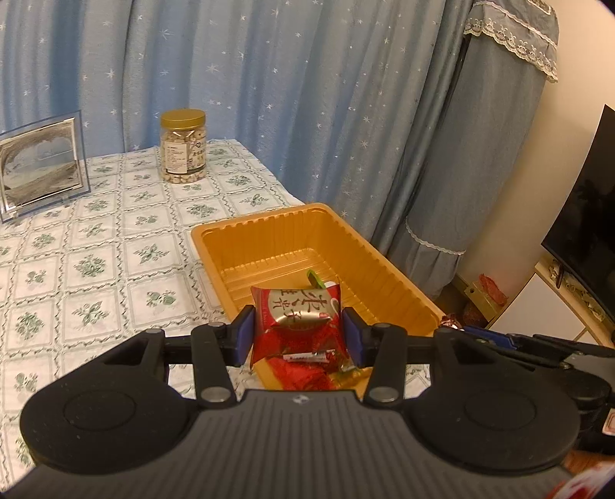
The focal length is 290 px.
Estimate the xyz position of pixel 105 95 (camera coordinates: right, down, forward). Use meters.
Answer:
(-0.495, -0.375, 0.533)

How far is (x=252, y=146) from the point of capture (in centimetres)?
95.6

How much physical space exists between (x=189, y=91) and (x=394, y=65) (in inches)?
32.77

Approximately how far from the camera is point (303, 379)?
0.247 meters

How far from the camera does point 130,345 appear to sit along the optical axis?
0.261 feet

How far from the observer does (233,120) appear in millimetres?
782

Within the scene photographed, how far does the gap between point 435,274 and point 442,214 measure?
34.8 centimetres

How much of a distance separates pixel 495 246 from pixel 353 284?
135.5 cm

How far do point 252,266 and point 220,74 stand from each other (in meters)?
0.595

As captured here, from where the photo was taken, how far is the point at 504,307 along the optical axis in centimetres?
108.3

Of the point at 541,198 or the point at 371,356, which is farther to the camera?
the point at 541,198

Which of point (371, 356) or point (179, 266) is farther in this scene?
point (179, 266)

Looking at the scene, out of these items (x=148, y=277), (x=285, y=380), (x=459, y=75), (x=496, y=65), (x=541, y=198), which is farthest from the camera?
(x=541, y=198)

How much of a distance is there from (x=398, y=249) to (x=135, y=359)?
146.2 cm

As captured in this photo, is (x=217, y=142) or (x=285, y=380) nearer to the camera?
(x=285, y=380)

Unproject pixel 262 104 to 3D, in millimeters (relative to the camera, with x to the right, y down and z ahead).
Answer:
(-125, -462, 871)

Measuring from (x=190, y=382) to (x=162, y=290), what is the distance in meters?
0.137

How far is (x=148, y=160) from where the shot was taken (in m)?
0.624

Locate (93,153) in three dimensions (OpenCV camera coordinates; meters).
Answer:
(-0.557, -0.243, 0.600)

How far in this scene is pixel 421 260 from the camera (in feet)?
4.323

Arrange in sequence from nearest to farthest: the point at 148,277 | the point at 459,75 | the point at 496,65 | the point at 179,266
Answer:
the point at 148,277 → the point at 179,266 → the point at 496,65 → the point at 459,75

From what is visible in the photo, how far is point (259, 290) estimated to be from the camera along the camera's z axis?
0.495 ft

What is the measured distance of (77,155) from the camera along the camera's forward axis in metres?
0.424
